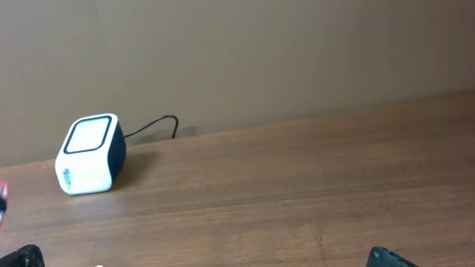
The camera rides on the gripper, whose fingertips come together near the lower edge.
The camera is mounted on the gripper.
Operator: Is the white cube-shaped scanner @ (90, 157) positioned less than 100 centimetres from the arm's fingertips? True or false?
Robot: true
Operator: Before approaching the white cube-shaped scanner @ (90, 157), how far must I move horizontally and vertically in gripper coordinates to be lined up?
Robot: left 17.6 centimetres, down 16.2 centimetres
